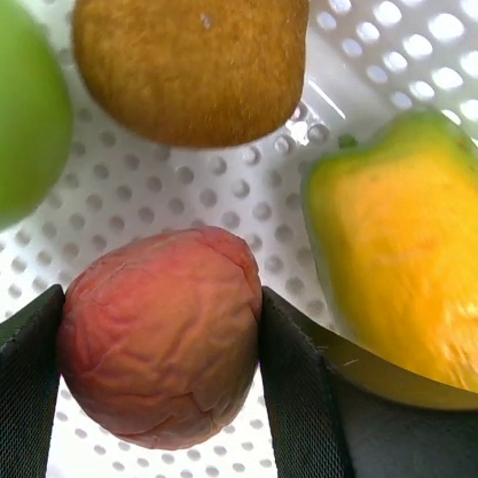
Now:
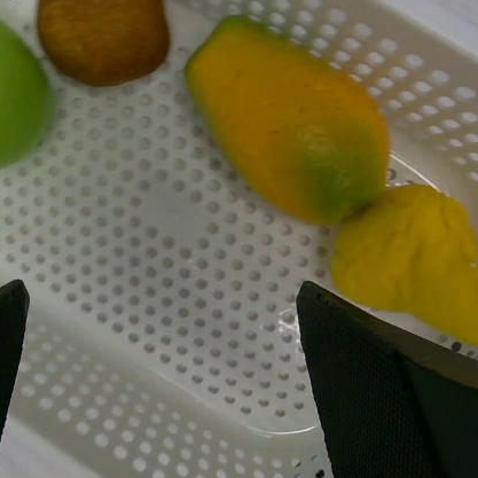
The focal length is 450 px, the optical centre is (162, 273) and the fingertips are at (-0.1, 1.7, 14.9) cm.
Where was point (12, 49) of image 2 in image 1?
[21, 56]
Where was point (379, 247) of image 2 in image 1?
out of view
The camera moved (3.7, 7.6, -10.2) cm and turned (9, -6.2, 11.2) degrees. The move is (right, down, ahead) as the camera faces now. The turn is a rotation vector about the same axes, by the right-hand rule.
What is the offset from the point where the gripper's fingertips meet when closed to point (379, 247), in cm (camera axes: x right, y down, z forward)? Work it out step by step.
Same point in image 1: out of view, so can't triangulate
Depth by eye: about 20.4 cm
Right of the camera: about 10.0 cm
Down from the camera: about -1.2 cm
Offset = (right, down, depth) - fingertips = (10.0, -1.2, 20.4) - (-0.1, 1.7, 14.9) = (10.1, -2.9, 5.5) cm
Between the fingers? no
